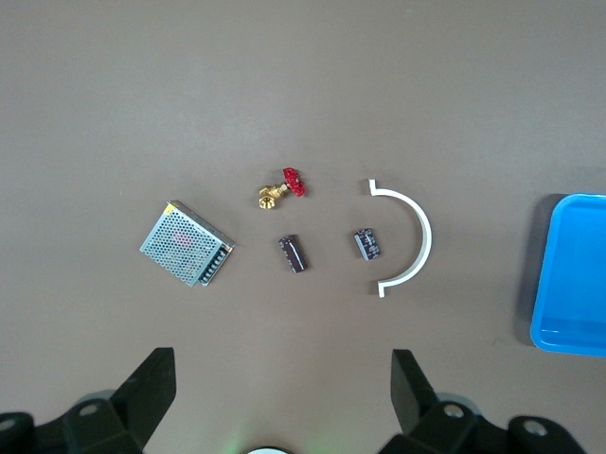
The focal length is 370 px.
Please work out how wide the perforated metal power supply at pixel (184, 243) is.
My estimate is 12.7 cm.
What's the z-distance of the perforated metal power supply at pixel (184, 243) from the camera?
Maybe 61.5 cm.
